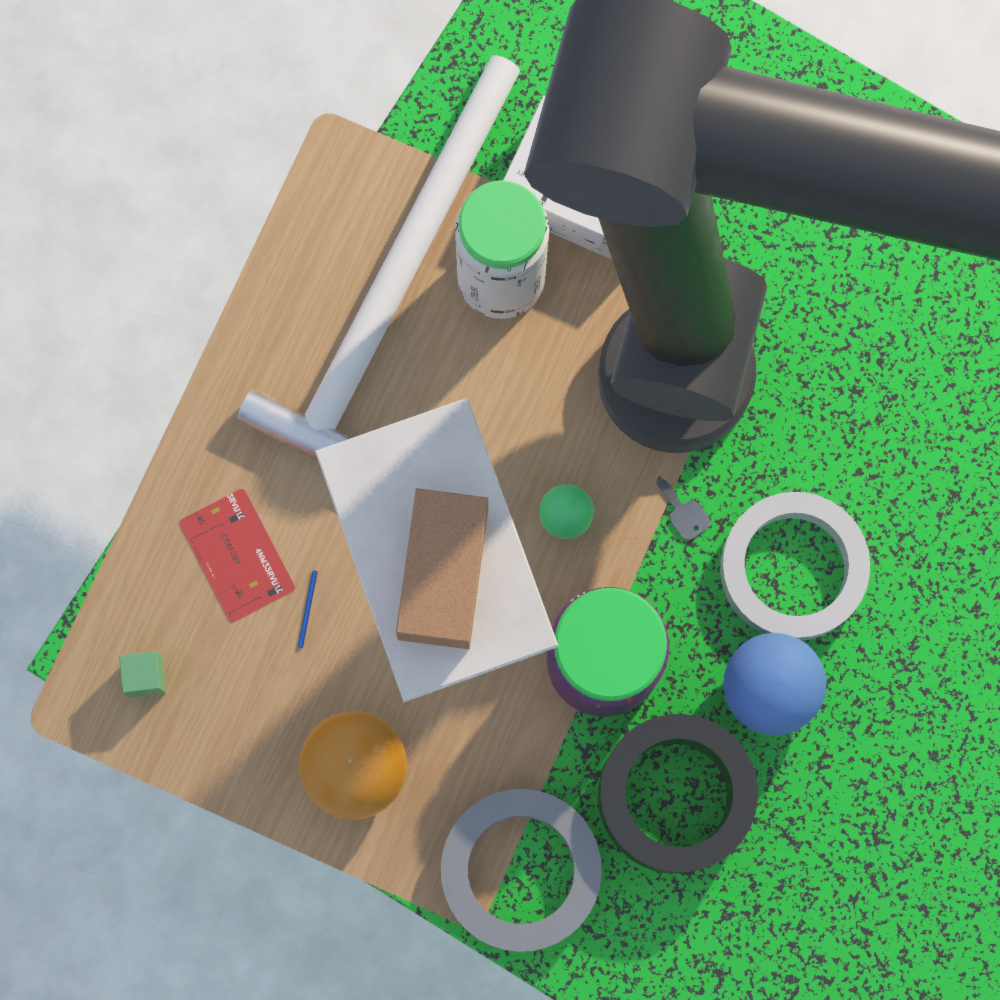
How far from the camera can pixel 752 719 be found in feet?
5.65

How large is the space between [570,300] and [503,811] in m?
0.39

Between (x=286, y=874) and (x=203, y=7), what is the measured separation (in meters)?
0.90

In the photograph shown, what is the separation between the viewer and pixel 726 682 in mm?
1734

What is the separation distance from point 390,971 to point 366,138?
0.89 metres

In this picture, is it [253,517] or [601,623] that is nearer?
[601,623]

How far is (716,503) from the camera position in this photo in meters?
1.80

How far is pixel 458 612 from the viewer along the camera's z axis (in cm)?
148.3

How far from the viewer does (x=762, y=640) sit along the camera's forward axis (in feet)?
5.67

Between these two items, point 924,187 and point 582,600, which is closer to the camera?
point 924,187

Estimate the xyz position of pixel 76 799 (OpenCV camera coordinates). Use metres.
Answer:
(-0.415, 0.293, 2.391)

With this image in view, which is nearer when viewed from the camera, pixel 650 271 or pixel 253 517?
pixel 650 271

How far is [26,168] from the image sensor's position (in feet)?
8.21

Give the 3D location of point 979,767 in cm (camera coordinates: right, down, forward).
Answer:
(34.8, 19.4, 176.9)

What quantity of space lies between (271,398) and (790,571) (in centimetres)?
40.3

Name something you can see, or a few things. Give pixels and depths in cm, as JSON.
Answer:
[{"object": "card", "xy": [237, 555], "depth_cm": 179.3}, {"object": "hammer", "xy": [387, 280], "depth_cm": 180.4}]

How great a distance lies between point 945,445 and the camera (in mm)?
1811

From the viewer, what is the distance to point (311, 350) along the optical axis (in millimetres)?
1821
